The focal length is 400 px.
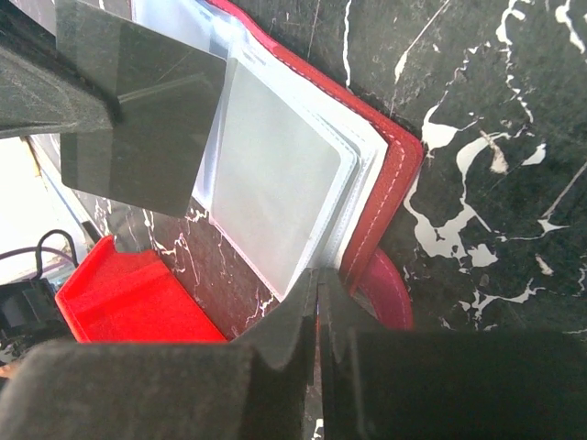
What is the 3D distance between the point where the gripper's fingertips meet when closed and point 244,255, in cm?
5.1

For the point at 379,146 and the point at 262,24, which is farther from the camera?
the point at 262,24

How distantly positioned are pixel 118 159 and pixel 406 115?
0.390 feet

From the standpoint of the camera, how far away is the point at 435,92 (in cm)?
9.4

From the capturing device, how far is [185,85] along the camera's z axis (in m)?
0.147

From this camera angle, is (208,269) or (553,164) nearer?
(553,164)

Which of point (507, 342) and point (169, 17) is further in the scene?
point (169, 17)

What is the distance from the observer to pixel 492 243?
97 millimetres

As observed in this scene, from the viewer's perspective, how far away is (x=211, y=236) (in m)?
0.237

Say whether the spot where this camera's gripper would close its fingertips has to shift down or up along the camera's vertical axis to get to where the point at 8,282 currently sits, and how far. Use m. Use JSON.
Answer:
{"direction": "down", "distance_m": 0.050}

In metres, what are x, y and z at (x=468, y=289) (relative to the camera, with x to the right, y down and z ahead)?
(0.049, 0.020, 0.108)

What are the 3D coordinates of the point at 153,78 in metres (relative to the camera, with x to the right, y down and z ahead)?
(-0.049, -0.050, 0.145)

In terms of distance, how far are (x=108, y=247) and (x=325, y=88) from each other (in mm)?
288

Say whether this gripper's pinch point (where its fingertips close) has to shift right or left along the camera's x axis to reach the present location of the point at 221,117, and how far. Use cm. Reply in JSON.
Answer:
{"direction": "left", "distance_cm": 3.8}

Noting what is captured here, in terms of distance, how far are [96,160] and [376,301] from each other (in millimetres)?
124

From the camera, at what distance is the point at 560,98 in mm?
74

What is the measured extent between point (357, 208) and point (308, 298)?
0.033 metres

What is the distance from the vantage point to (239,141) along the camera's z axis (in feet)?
0.518

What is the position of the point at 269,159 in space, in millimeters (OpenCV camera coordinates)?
(-9, -22, 147)

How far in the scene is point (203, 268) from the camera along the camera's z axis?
26.9cm

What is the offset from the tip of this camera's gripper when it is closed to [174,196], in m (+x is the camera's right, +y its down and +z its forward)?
(-0.062, -0.031, 0.033)

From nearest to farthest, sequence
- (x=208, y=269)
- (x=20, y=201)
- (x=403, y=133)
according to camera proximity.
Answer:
(x=403, y=133) < (x=208, y=269) < (x=20, y=201)

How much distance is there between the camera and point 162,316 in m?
0.292

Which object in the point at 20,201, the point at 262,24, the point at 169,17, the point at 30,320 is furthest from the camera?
the point at 20,201

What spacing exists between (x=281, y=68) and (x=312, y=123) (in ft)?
0.065

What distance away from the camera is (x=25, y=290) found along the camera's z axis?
0.469 metres

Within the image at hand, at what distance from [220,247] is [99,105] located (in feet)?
0.351
